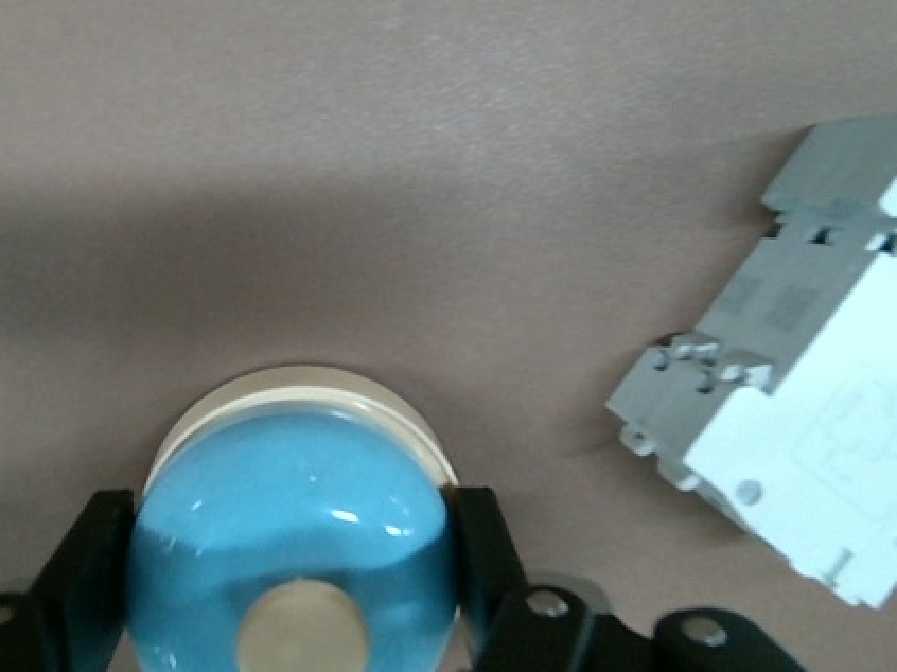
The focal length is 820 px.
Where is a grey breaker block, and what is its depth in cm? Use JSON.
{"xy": [842, 395], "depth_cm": 13.1}
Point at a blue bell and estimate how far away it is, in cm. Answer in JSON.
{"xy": [295, 571], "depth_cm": 12.8}
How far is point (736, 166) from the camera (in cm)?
16.3
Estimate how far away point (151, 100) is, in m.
0.156
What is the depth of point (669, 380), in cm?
14.9
